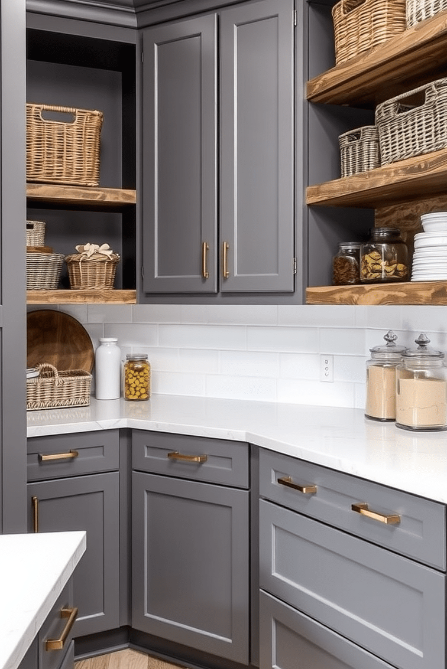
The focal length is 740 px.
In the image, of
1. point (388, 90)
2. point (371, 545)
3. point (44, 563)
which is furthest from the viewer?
point (388, 90)

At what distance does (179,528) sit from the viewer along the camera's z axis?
2.63 metres

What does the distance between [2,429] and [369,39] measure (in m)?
1.64

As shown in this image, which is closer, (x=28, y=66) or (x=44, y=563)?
(x=44, y=563)

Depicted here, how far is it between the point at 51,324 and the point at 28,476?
0.83 m

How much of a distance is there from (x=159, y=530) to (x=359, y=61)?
174 centimetres

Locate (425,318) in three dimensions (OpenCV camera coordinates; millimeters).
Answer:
(714, -56, 2591)

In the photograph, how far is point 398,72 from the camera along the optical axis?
2351 millimetres

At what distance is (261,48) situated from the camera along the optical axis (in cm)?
263

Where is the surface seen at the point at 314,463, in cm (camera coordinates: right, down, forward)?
(26, 37, 212)

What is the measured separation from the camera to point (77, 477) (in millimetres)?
2669

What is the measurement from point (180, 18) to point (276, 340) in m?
1.31

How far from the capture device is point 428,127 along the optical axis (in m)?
2.10

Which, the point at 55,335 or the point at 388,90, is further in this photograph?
the point at 55,335

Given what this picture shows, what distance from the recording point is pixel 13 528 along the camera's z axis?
2.22 meters

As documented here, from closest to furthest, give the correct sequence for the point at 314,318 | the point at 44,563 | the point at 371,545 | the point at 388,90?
the point at 44,563 < the point at 371,545 < the point at 388,90 < the point at 314,318

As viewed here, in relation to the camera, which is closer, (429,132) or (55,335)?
(429,132)

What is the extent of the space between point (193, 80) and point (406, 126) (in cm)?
94

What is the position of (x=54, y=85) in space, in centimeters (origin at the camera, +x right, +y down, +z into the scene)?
(-71, -105, 316)

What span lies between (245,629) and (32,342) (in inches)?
59.0

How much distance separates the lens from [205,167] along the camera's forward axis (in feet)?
9.06

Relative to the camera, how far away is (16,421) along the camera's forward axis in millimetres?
2228

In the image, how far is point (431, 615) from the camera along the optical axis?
1.74 metres
